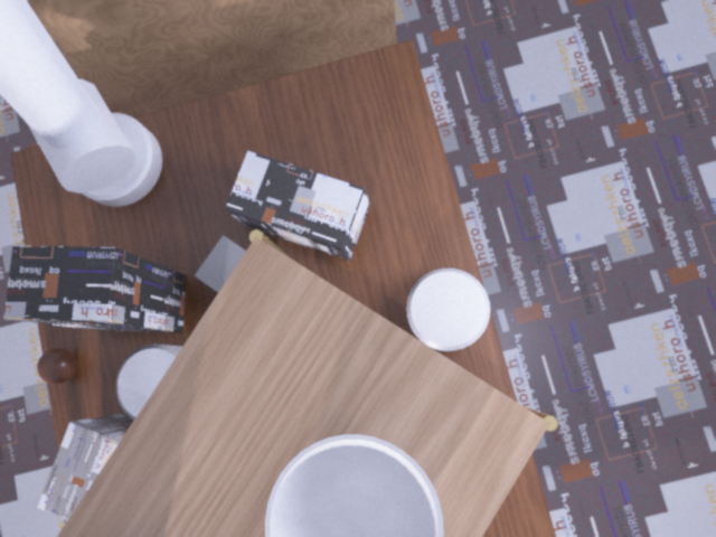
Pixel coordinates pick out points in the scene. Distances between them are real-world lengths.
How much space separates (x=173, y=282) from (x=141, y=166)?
0.455ft

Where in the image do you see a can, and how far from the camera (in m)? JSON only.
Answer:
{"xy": [448, 309], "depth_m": 0.642}

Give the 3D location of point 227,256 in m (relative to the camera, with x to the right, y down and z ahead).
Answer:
(-0.136, -0.012, 0.655)

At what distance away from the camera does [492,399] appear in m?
0.415

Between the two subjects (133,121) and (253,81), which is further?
(253,81)

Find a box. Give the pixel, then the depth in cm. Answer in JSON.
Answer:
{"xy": [299, 205], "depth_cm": 63.4}

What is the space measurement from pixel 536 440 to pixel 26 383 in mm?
1586

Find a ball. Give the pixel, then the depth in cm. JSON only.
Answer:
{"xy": [56, 366], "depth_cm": 66.8}

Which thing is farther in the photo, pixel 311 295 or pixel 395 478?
pixel 311 295

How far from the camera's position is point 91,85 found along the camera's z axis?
2.129 ft

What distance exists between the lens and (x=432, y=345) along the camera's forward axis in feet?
2.099

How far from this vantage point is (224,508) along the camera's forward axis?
1.379ft

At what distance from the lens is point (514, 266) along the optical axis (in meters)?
1.569

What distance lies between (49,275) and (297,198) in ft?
0.781

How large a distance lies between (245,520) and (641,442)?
4.325 feet

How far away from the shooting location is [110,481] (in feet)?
1.411

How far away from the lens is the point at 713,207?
1547 millimetres

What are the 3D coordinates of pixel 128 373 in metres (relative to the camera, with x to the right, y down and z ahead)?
(-0.215, 0.098, 0.585)

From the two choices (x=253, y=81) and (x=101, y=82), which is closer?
(x=101, y=82)

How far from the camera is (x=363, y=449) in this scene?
0.402 metres
